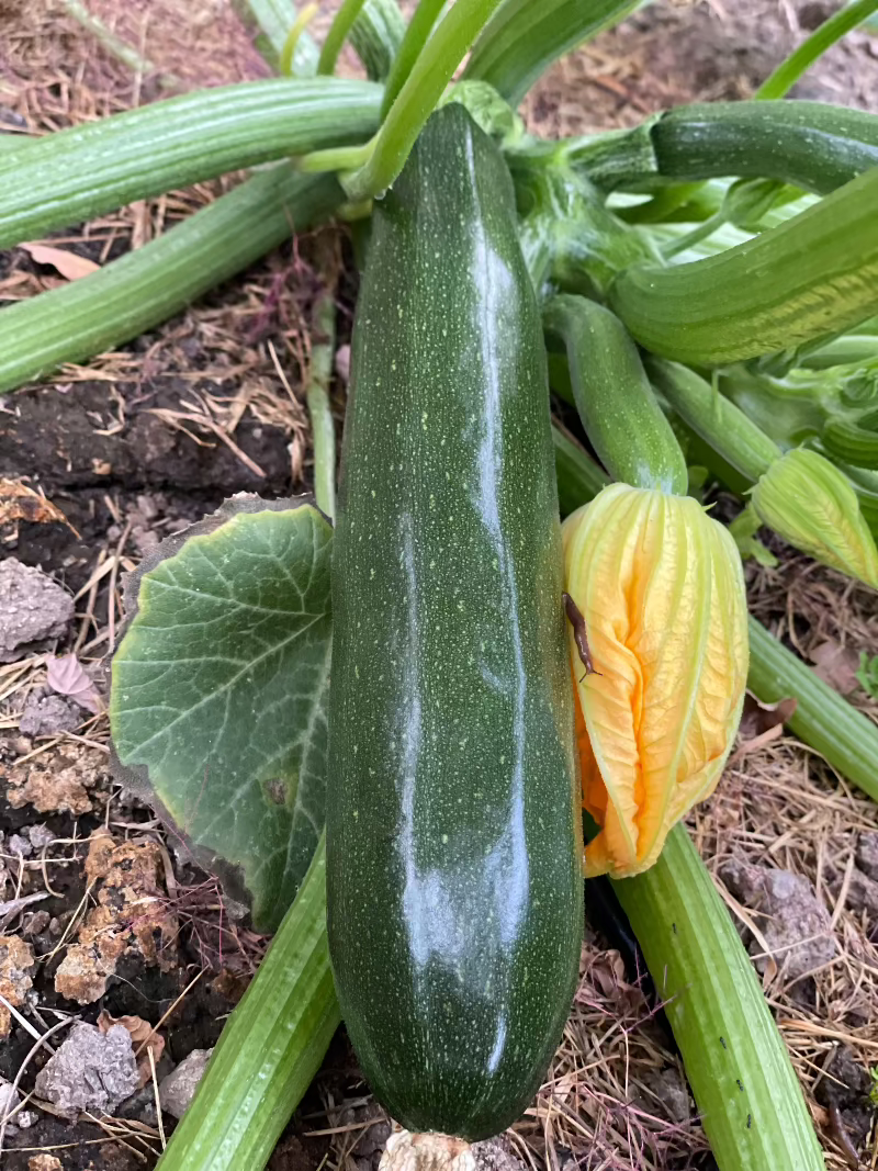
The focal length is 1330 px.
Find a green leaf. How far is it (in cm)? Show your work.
Pixel: (233, 695)
Edges: (229, 502), (261, 930)
Size in pixels = √((261 - 229)² + (930 - 502)²) = 429 px
True size ≈ 11.8 cm
Depth = focal length · true size / size in pixels = 1330 · 11.8 / 429 = 36.6 cm
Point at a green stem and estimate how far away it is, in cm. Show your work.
Pixel: (323, 402)
Edges: (321, 294), (330, 519)
Size in pixels = √((330 - 321)² + (519 - 294)²) = 225 px
True size ≈ 7.5 cm
Depth = focal length · true size / size in pixels = 1330 · 7.5 / 225 = 44.3 cm
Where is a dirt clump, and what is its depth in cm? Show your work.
Pixel: (119, 919)
Edges: (87, 1003), (145, 841)
Size in pixels = √((145 - 87)² + (1003 - 841)²) = 172 px
True size ≈ 4.6 cm
Depth = focal length · true size / size in pixels = 1330 · 4.6 / 172 = 35.6 cm
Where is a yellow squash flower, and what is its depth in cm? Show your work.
Pixel: (651, 663)
Edges: (641, 870), (659, 494)
Size in pixels = √((659 - 641)² + (870 - 494)²) = 376 px
True size ≈ 9.7 cm
Depth = focal length · true size / size in pixels = 1330 · 9.7 / 376 = 34.3 cm
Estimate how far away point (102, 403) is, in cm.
41.6
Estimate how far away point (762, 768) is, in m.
0.434
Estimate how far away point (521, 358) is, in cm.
37.4
